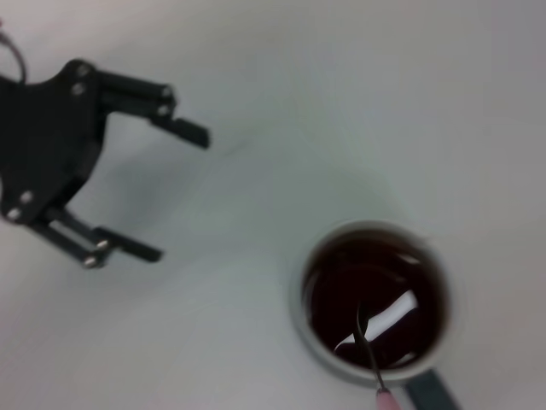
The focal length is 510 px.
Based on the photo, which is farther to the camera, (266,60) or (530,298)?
(266,60)

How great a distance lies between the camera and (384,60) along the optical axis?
0.375 meters

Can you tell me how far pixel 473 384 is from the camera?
30.9 centimetres

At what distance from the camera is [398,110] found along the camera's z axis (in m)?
0.363

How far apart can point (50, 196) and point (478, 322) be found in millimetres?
251

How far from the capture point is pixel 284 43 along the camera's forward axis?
0.389 m

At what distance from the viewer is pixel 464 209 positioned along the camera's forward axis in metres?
0.338

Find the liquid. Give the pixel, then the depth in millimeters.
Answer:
(365,330), 293 millimeters

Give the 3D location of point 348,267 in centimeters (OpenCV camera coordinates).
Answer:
(4.1, 3.6, 30.2)

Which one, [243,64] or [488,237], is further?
[243,64]

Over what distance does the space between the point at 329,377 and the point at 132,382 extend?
0.126 m

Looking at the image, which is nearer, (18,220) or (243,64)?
(18,220)

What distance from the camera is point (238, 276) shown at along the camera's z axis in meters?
0.345

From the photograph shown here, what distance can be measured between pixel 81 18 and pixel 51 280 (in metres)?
0.210

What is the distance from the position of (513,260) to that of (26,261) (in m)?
0.326

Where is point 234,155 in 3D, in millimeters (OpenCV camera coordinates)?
(-32, -36, 369)

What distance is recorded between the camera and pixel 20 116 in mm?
224

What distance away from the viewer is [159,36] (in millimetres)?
405
